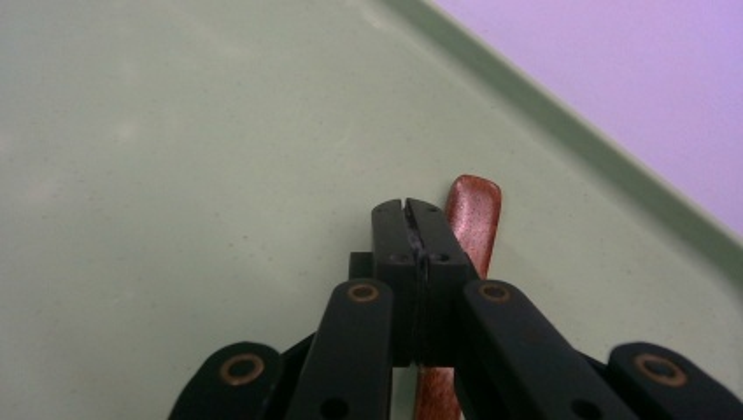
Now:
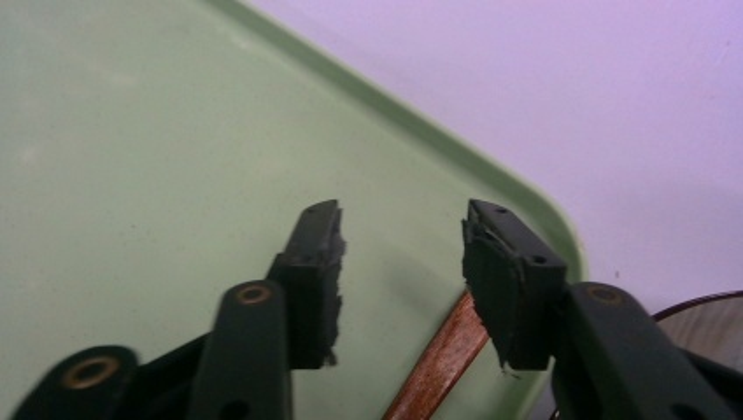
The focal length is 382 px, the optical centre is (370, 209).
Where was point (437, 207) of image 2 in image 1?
[613, 260]
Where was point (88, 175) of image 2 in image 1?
[191, 164]
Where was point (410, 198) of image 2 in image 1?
[580, 244]
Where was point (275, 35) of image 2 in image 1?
[419, 17]
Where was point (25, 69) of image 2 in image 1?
[124, 25]
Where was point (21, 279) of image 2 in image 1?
[114, 283]
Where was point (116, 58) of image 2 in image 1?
[226, 23]
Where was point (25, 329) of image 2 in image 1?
[117, 347]
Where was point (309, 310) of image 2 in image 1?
on the gripper
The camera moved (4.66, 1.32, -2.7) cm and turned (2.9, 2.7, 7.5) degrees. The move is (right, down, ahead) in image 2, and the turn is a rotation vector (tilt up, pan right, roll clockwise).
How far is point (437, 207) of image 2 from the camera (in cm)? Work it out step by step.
Match in image 1: (613, 260)
Lens distortion: small
Without the rotation = (613, 260) rotated by (-2.9, -2.7, -7.5) degrees = (595, 248)
Shift in x = 595 - 437 = 158 px
Pixels from centre = 595 - 370 = 225 px
Depth = (focal length * move right - pixels from centre * move ahead) / shift = (382 * 4.66 - 225 * (-2.7)) / 158 = (1780.12 - (-607.5)) / 158 = 2387.62 / 158 = 15.1 cm
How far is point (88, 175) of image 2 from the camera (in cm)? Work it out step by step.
Match in image 1: (191, 164)
Lens distortion: small
Without the rotation = (191, 164) rotated by (-2.9, -2.7, -7.5) degrees = (166, 208)
Shift in x = 166 - 88 = 78 px
Pixels from centre = 166 - 370 = -204 px
Depth = (focal length * move right - pixels from centre * move ahead) / shift = (382 * 4.66 - (-204) * (-2.7)) / 78 = (1780.12 - 550.8) / 78 = 1229.32 / 78 = 15.8 cm
